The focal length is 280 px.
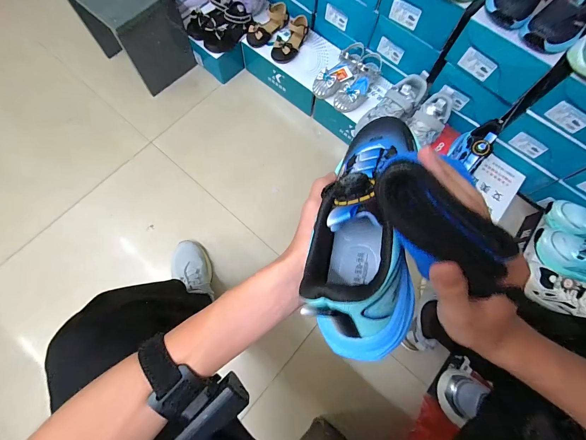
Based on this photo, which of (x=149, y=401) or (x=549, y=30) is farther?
(x=549, y=30)

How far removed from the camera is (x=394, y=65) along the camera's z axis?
88.1 centimetres

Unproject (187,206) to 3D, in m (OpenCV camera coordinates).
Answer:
(-0.341, -0.045, 0.906)

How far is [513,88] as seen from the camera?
699mm

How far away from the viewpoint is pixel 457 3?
0.653 meters

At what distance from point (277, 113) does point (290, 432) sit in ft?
3.332

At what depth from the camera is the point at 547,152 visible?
30.24 inches

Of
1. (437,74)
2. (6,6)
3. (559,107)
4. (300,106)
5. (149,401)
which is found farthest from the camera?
(6,6)

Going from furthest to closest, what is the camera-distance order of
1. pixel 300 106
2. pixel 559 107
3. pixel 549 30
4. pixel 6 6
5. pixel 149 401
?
pixel 6 6 > pixel 300 106 > pixel 559 107 > pixel 549 30 > pixel 149 401

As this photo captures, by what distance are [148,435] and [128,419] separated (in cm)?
2.6

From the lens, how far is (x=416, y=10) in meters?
0.730

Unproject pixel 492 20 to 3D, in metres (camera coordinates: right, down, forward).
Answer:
(0.454, -0.454, 0.640)

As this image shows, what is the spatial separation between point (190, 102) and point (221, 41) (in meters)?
0.232

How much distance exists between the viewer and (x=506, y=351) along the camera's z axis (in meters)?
0.220

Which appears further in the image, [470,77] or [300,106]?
[300,106]

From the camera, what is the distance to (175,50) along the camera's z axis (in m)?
0.940

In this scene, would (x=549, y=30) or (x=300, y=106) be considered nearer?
(x=549, y=30)

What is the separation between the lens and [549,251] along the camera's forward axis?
0.742m

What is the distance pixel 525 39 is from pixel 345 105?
43.4 cm

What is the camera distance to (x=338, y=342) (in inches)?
9.10

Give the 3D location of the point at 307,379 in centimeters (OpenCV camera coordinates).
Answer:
(4.1, 44.9, 79.2)

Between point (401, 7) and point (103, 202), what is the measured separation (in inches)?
40.85

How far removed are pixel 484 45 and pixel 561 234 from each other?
0.531 meters
